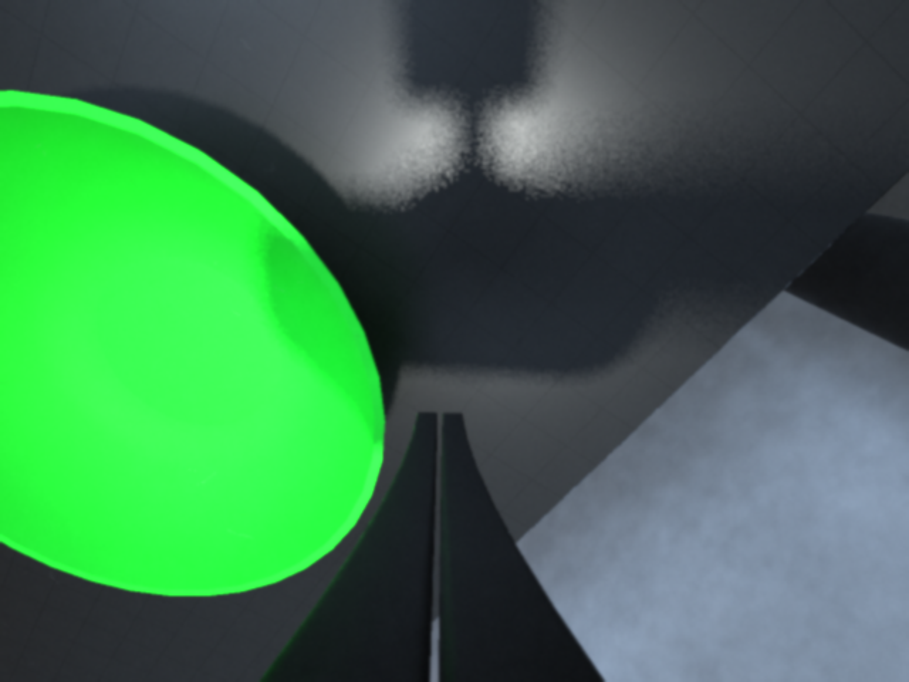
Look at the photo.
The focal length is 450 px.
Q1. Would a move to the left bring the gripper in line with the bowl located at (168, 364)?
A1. Yep.

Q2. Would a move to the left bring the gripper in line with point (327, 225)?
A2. Yep.

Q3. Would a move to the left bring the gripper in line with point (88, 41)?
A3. Yep.

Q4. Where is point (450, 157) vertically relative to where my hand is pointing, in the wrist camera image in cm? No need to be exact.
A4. I'd say 6 cm up.

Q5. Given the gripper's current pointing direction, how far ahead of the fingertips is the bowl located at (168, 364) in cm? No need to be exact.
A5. Something like 7 cm.

